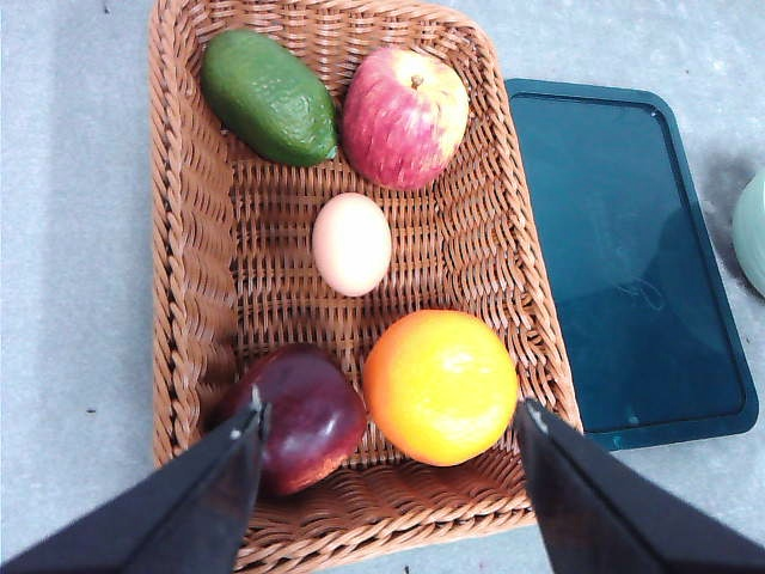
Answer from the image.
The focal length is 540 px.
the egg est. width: 4.3 cm
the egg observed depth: 28.8 cm
